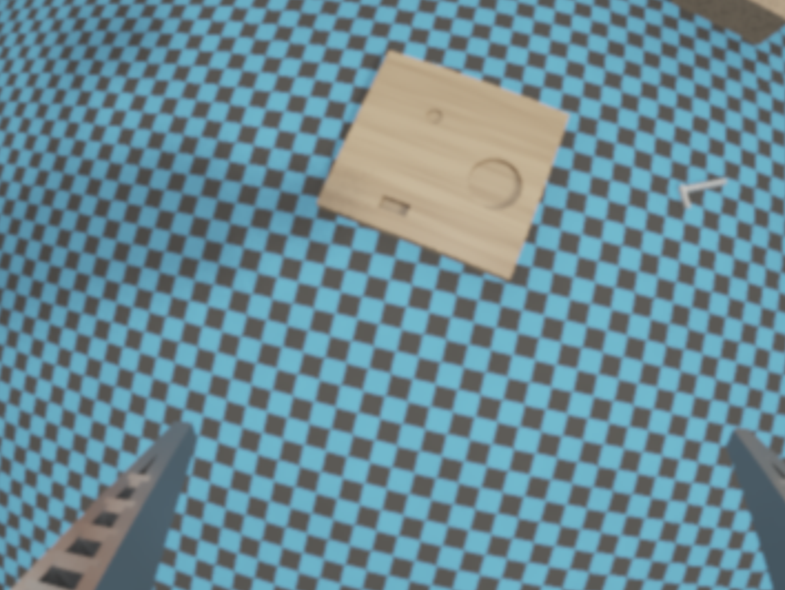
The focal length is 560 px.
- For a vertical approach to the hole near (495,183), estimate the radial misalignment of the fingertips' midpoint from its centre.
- 106 mm
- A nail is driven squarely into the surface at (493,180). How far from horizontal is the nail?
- 90 deg
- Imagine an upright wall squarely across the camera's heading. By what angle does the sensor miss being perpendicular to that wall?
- 8 deg
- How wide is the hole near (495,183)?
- 27 mm
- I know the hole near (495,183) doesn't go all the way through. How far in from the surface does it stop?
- 5 mm
